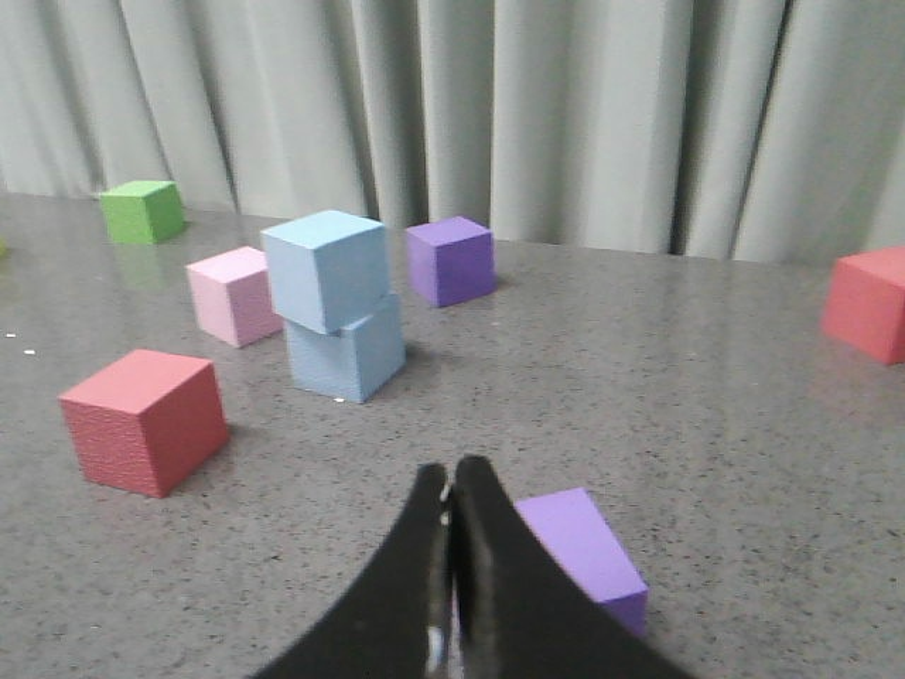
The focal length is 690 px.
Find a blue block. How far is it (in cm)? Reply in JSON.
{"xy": [328, 268], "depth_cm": 44.2}
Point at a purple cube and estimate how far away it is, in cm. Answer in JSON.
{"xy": [450, 251], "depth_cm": 60.6}
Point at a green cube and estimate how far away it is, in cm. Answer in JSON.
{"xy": [143, 211], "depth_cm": 80.6}
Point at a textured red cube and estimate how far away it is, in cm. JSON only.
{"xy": [146, 420], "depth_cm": 39.1}
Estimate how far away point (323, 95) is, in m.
0.80
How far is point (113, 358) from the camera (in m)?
0.57
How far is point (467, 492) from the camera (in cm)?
10.0
